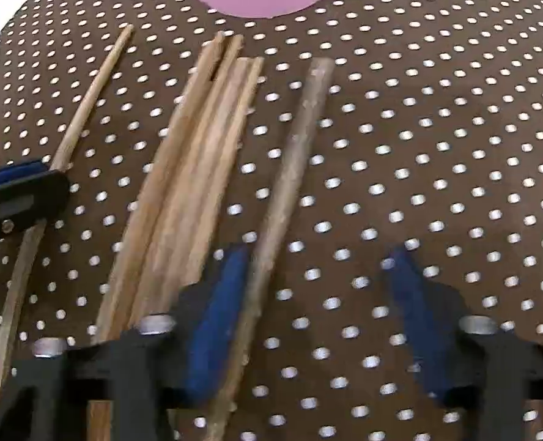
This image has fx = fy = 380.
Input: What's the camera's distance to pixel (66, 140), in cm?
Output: Roughly 17.1 cm.
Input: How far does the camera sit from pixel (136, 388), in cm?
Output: It's roughly 7.1 cm from the lens.
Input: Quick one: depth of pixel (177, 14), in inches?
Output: I'd estimate 7.8 in.
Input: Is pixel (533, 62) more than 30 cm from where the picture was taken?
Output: no
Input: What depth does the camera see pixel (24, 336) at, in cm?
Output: Somewhere near 14.5 cm.
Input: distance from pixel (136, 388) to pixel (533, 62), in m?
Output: roughly 0.238 m
